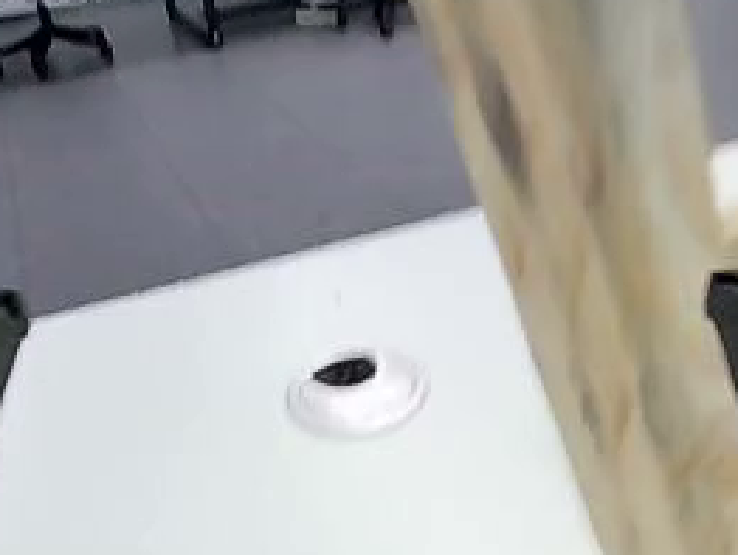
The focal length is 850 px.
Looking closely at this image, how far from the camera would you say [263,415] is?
0.371 metres

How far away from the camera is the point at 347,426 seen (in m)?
0.362

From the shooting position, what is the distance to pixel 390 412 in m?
0.371

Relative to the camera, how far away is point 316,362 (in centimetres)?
40.3

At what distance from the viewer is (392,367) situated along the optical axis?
397 millimetres
